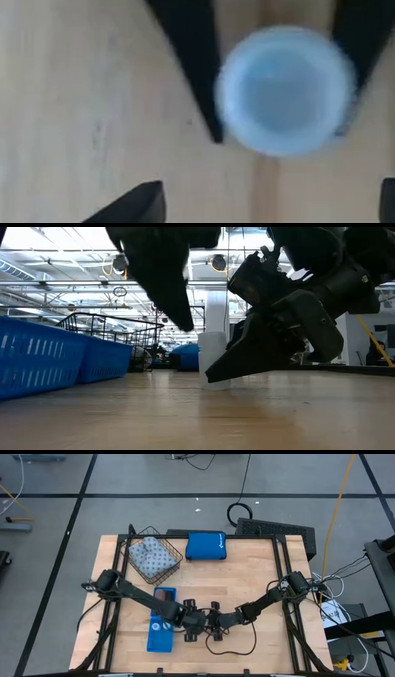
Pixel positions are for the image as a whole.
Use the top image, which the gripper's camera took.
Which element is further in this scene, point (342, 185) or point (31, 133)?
point (31, 133)

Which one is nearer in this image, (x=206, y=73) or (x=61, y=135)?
(x=206, y=73)

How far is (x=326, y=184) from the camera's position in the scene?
0.169 m

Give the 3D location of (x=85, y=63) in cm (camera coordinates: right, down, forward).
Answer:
(-4.3, -1.9, 18.8)

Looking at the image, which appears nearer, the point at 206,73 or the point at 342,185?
the point at 206,73

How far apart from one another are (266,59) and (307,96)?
1.3 cm

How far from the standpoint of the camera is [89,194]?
182 millimetres

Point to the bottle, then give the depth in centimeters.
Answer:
(286, 88), 11.6 centimeters

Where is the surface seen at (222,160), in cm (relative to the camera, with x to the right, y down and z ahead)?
(1.0, 1.8, 17.6)

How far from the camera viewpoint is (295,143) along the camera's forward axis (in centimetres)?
11.3

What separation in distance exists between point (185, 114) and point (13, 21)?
80mm

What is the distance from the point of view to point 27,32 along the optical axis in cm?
19.4

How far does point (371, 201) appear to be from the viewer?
0.166 m

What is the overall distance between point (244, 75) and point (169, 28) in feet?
0.090

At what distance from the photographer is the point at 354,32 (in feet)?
0.417

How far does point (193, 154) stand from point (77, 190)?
4.6 cm

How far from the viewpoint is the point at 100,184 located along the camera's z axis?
0.182 metres

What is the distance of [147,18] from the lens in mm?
187
